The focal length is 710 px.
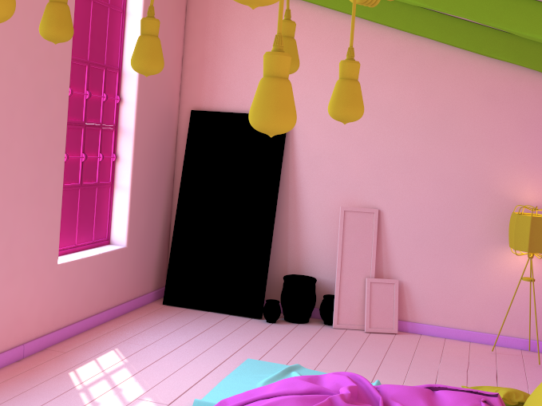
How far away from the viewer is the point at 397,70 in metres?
7.45

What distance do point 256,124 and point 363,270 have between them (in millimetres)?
6241

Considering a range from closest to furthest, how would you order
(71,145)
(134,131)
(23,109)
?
(23,109) < (71,145) < (134,131)

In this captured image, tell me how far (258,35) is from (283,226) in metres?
2.17

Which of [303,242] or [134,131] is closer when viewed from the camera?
[134,131]

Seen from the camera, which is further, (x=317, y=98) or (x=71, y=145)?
(x=317, y=98)

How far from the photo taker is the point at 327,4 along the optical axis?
749 cm

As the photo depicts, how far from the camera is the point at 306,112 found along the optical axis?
7770 mm

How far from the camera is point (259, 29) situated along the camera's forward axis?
787 cm

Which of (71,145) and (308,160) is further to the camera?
(308,160)

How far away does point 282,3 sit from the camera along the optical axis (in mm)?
1460

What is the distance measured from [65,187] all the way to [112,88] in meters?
1.22

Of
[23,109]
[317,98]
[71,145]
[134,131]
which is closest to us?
[23,109]

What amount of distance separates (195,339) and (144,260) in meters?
1.41

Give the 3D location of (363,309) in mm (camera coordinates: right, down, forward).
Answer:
(979, 1127, 7534)

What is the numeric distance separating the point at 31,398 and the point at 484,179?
15.6 feet

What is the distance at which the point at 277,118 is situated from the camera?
1436 mm

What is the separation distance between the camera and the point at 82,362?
5.81m

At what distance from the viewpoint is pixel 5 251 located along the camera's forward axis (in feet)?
17.9

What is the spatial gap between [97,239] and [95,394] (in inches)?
91.7

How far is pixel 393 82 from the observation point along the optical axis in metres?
7.48

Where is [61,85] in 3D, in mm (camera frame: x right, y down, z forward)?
(-1764, -986, 5910)

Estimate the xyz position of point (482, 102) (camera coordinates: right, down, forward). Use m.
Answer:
(2.17, -1.03, 7.23)
